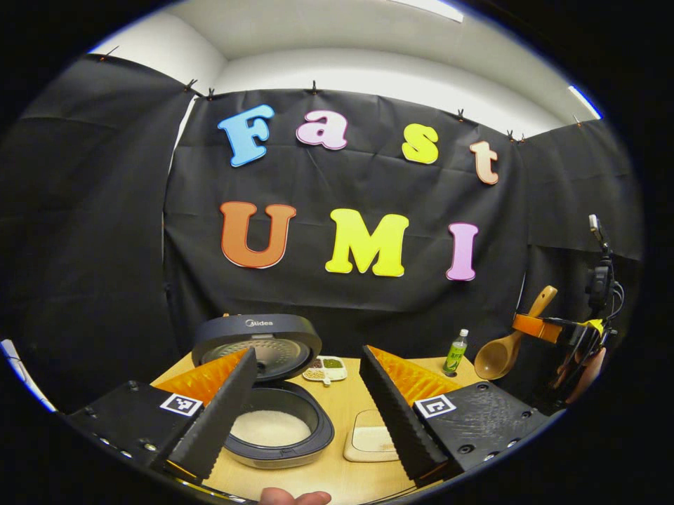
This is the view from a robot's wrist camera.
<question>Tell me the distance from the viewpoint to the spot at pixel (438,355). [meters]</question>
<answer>0.869 m.</answer>
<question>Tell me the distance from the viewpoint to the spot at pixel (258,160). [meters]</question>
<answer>0.806 m.</answer>
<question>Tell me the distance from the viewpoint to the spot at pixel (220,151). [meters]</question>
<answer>0.777 m.</answer>
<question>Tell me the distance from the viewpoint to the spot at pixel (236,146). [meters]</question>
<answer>0.782 m.</answer>
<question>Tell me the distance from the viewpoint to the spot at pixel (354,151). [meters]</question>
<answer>0.842 m.</answer>
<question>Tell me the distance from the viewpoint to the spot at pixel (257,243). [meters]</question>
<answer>0.832 m.</answer>
